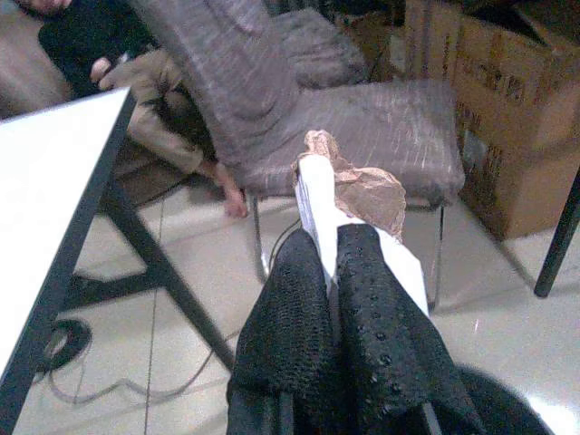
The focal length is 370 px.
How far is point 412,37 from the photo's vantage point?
1162 mm

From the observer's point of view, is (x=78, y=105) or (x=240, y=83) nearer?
(x=78, y=105)

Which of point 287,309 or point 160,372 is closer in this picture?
point 287,309

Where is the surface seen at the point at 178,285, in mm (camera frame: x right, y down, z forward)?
(-160, 96, 523)

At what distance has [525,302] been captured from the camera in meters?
0.867

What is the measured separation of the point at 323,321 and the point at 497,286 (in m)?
0.991

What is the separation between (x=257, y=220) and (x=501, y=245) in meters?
0.653

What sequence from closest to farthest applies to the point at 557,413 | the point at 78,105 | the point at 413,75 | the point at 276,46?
the point at 78,105 → the point at 557,413 → the point at 276,46 → the point at 413,75

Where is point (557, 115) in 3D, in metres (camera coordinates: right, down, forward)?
(0.533, -0.205, 0.742)

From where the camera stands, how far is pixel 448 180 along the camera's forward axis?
63.7 centimetres

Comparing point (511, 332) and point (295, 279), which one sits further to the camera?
point (511, 332)

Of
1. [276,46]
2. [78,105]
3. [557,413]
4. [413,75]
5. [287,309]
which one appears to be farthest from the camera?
[413,75]

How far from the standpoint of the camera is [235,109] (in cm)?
72.5

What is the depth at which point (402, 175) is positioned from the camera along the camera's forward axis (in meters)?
0.655

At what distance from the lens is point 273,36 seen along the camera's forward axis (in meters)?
0.890

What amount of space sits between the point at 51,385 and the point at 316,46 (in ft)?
3.972

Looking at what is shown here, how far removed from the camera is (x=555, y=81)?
0.691 meters

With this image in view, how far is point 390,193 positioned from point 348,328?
0.086 metres

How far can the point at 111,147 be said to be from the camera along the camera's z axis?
35.2 centimetres

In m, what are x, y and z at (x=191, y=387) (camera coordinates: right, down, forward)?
(-0.237, 0.400, 0.875)

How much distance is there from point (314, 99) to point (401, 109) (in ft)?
0.733

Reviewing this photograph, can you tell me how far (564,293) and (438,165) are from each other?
0.512 meters

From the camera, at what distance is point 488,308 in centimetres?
87.3
